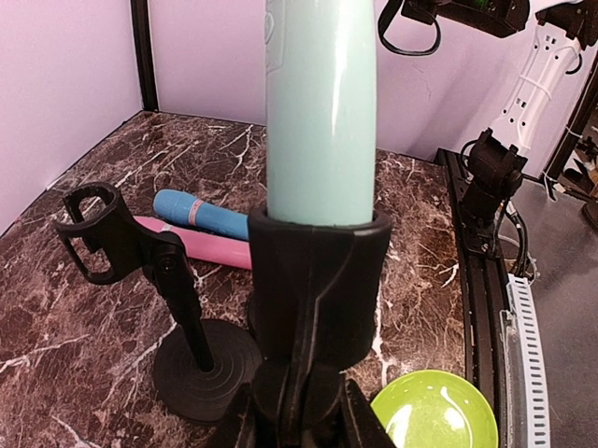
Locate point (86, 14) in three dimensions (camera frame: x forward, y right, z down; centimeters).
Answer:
(45.3, -41.0, -42.2)

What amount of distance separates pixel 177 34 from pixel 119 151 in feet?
1.024

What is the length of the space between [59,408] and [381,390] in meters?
0.338

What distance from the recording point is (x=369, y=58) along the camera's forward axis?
74 mm

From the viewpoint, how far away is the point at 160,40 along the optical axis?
638 mm

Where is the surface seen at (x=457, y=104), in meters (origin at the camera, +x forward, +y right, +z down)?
(0.574, 0.345, -0.252)

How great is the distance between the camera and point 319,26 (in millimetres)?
68

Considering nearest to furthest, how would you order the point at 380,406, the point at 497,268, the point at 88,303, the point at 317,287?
the point at 317,287 → the point at 380,406 → the point at 88,303 → the point at 497,268

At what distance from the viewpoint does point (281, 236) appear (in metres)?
0.079

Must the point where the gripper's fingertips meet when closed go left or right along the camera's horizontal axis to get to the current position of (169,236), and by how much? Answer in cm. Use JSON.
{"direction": "left", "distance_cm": 7.0}

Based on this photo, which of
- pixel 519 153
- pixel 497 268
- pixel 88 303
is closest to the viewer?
pixel 88 303

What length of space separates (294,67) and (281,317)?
0.064m

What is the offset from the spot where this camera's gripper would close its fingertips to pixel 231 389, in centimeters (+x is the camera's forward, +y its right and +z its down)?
(17.5, -5.8, 9.8)

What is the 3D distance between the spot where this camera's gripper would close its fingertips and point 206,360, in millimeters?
199

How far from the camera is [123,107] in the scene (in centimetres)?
66.8

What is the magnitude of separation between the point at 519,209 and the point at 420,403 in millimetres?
454

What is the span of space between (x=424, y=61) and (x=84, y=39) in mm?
682

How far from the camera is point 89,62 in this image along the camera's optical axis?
0.513 m

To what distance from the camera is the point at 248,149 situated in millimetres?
583

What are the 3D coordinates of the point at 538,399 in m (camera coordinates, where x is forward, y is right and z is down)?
(0.262, 0.295, 0.208)

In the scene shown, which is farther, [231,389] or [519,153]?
[519,153]

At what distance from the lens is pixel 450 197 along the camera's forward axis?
0.526 m

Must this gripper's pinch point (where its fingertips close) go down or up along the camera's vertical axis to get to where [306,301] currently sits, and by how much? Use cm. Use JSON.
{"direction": "up", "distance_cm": 3.5}

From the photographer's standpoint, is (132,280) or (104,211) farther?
(132,280)

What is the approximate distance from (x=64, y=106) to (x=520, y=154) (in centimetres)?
78.6

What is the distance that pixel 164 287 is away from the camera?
17.8cm
